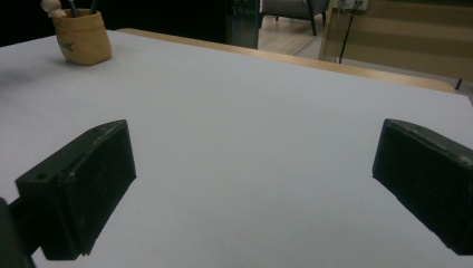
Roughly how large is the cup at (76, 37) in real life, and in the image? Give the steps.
Actual span ≈ 8.1 cm
Edges: (58, 44), (104, 29)
Span in the image = √((104 - 58)² + (44 - 29)²) = 48 px
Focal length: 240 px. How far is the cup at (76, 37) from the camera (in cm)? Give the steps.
Depth = focal length · actual span / span in the image = 240 · 8.1 / 48 = 40.5 cm
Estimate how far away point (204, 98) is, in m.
0.323
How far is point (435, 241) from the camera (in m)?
0.158
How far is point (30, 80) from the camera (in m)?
0.367
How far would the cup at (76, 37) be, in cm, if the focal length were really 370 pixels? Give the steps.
Depth = focal length · actual span / span in the image = 370 · 8.1 / 48 = 62.4 cm
